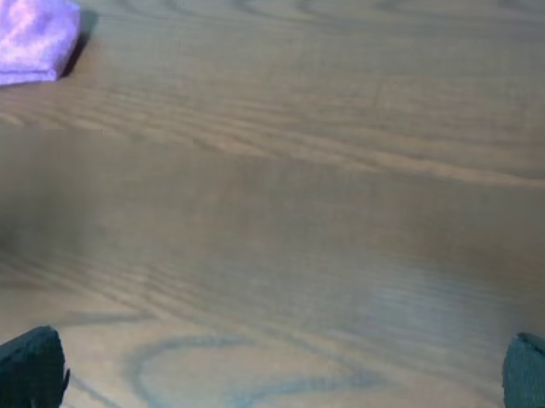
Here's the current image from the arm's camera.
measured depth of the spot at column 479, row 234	36.8 cm
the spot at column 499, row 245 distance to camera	35.9 cm
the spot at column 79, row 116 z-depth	55.6 cm
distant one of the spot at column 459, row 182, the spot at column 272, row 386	The spot at column 459, row 182
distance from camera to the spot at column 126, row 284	41.6 cm
